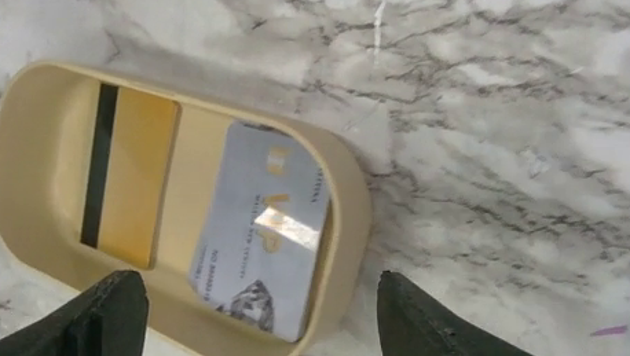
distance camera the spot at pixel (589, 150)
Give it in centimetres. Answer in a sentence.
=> I'd say 21.6 cm.
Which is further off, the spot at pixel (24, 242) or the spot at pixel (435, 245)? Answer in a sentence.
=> I think the spot at pixel (24, 242).
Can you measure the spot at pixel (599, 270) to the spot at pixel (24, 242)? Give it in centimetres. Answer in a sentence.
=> I get 26.0 cm.
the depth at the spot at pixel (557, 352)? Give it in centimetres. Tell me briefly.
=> Looks like 22.2 cm.
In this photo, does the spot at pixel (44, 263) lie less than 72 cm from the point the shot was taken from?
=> yes
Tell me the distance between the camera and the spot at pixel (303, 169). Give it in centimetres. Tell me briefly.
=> Roughly 24.9 cm from the viewpoint.
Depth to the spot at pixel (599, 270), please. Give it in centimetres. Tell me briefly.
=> 21.6 cm from the camera.
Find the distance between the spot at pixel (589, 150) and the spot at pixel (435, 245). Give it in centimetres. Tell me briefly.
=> Best guess: 6.5 cm.
